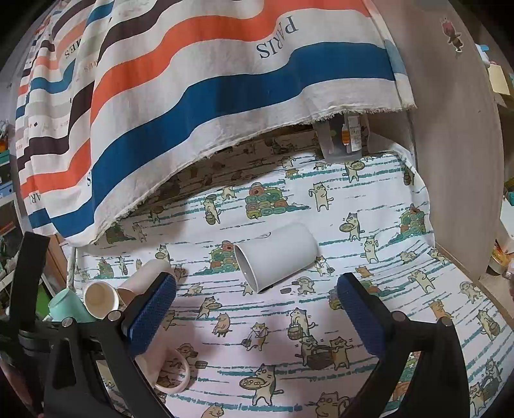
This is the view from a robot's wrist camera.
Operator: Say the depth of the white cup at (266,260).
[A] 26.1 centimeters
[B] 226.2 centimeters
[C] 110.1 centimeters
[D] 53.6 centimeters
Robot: A
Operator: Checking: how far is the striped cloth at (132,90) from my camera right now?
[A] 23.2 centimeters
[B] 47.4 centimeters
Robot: A
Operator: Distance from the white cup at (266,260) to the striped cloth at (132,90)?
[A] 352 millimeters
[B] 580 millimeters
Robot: A
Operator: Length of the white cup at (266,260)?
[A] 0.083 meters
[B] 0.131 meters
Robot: B
